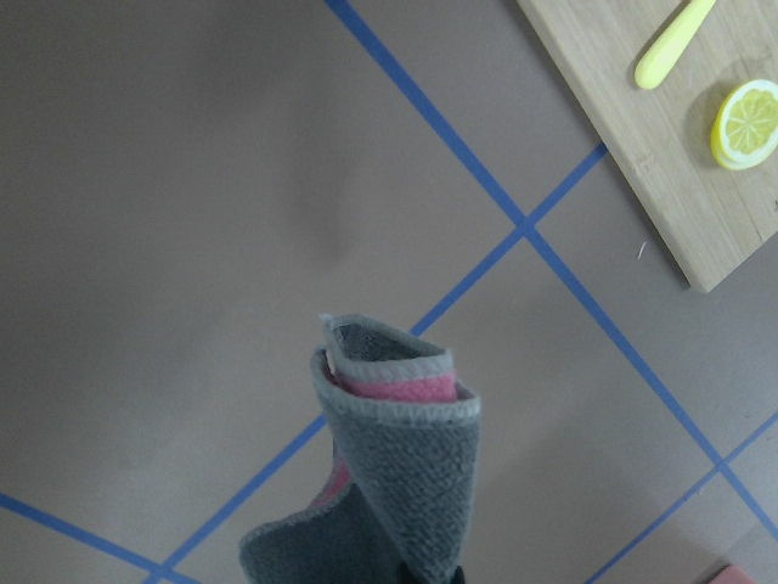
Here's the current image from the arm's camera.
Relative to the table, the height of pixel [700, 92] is 1.6 cm.
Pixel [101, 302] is 0.0 cm above the table.
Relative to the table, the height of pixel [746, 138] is 3.4 cm.
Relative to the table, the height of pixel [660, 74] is 2.3 cm.
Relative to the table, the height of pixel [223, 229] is 0.0 cm.
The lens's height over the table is 36.0 cm.
